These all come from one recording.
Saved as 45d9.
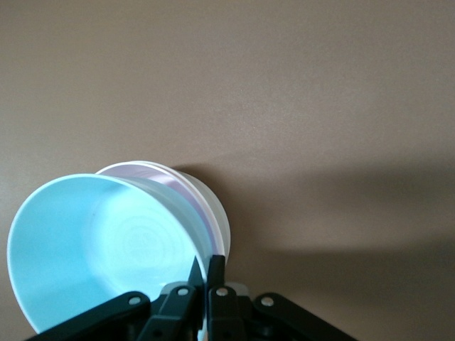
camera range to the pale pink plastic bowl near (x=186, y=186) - 19.1 cm
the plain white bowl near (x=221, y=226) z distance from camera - 19.1 cm
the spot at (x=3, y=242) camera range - 30.2 cm
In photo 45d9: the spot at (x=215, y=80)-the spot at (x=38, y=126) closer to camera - the spot at (x=215, y=80)
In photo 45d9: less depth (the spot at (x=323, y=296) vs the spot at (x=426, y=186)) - the spot at (x=426, y=186)
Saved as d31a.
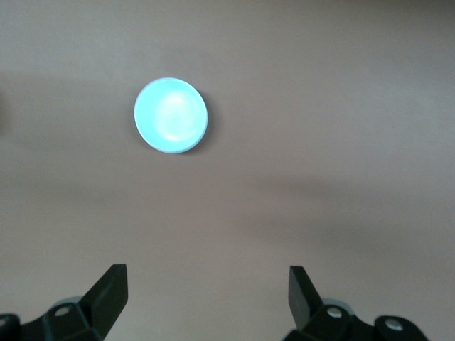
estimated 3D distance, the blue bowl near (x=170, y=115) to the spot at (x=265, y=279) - 36.2 cm
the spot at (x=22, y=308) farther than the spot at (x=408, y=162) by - 8.0 cm
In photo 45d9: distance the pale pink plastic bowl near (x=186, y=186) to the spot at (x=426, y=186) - 15.3 cm
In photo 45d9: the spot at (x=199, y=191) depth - 19.4 cm
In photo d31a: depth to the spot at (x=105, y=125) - 49.8 cm
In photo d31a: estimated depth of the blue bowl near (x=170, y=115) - 49.1 cm
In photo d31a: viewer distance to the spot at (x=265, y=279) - 54.1 cm
